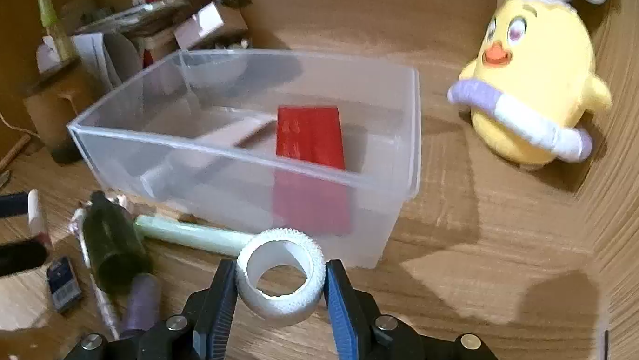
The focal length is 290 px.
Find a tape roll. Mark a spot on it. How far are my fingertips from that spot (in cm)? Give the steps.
Where the fingertips would meet: pixel (280, 277), depth ≈ 12.9 cm
Tape roll: pixel (276, 247), depth ≈ 12.5 cm
Forward = object depth - fingertip depth = 12.5 - 12.9 = -0.4 cm
Right of the fingertips ≈ -0.2 cm
Down from the fingertips ≈ -1.5 cm
Distance = sqrt(forward^2 + right^2 + down^2) = sqrt((-0.4)^2 + (-0.2)^2 + (-1.5)^2) = 1.6 cm
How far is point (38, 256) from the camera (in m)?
0.121
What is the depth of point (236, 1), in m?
0.318
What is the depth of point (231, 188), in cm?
16.4
